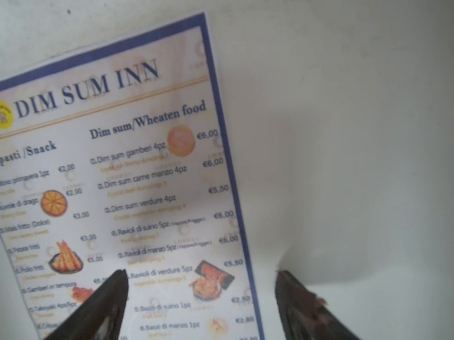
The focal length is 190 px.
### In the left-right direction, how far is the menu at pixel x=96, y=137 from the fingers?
Should be 5.2 cm left.

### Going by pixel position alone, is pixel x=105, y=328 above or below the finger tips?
Pixel x=105, y=328 appears below the finger tips in the image.

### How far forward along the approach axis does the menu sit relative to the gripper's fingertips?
It's 2.5 cm.

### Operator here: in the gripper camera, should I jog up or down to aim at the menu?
Move up in the image.

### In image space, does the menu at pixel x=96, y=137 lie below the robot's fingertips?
No.

